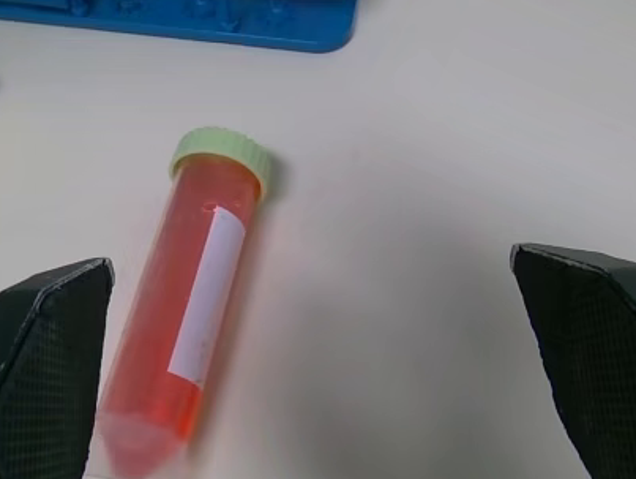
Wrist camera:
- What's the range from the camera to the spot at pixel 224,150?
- 21.0 centimeters.
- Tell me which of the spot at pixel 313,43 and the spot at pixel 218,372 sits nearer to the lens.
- The spot at pixel 218,372.
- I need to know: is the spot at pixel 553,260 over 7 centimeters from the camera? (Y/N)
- Y.
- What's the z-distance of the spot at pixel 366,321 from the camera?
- 21.2 centimeters.
